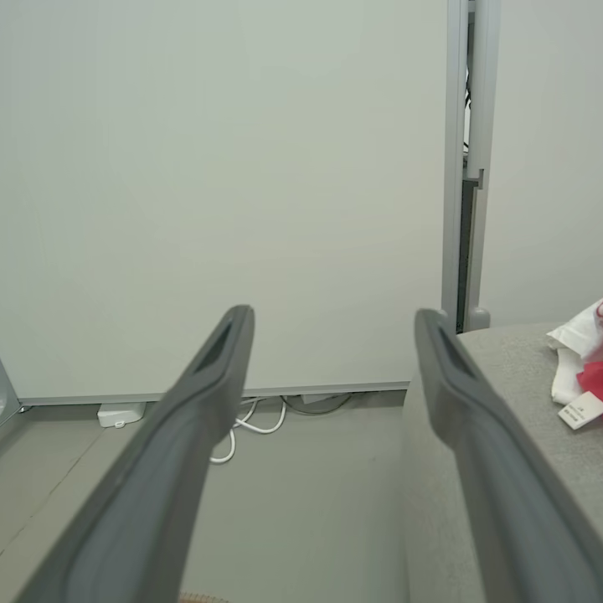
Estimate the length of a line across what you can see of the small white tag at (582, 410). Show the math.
Physical size ≈ 3.2 cm
Edges: (565, 422), (599, 399)
Size in pixels = sqrt((599 - 565)^2 + (422 - 399)^2) = 41 px
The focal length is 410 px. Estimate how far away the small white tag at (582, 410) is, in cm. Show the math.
Depth = focal length * physical size / size in pixels = 410 * 3.2 / 41 = 32.0 cm
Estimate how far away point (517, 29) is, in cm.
59.8
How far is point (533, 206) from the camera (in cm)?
70.7
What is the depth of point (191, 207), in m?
0.73
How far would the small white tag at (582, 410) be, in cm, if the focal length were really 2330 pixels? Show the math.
Depth = focal length * physical size / size in pixels = 2330 * 3.2 / 41 = 181.9 cm
